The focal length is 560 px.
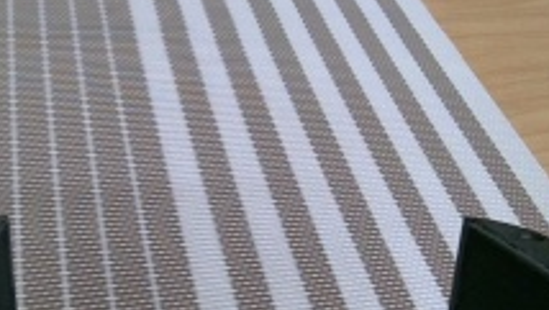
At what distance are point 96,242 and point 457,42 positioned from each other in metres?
0.20

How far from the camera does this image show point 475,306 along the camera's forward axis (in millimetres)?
94

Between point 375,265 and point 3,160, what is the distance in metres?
0.13

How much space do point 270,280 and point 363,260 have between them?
33 mm

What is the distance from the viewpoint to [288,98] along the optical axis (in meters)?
0.23

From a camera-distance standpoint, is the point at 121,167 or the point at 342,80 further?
the point at 342,80

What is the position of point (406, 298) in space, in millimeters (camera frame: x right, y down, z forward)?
(41, 45, 179)

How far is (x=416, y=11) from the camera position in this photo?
29.9cm

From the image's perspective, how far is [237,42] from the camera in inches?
9.71

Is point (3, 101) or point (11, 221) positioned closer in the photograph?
point (11, 221)

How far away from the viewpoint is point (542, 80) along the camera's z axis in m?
0.28

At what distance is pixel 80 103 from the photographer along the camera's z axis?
199mm

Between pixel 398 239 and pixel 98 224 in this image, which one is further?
pixel 398 239

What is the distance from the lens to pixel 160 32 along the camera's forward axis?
0.781 feet

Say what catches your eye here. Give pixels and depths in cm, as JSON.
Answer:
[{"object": "mat", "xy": [180, 165], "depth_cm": 19.1}]

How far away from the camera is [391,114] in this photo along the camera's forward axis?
0.24 metres

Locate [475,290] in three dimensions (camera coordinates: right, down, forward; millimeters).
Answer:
(32, 22, 95)

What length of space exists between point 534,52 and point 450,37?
0.04 metres
